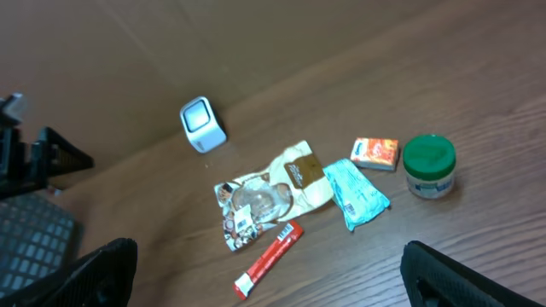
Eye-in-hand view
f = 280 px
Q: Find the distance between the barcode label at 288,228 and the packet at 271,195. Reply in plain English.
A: The distance separating the barcode label at 288,228 and the packet at 271,195 is roughly 0.076m.
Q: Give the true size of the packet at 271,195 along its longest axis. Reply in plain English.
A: Physically, the packet at 271,195 is about 0.221m in length.
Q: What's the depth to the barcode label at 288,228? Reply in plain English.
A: The camera sees the barcode label at 288,228 at a depth of 0.500m.
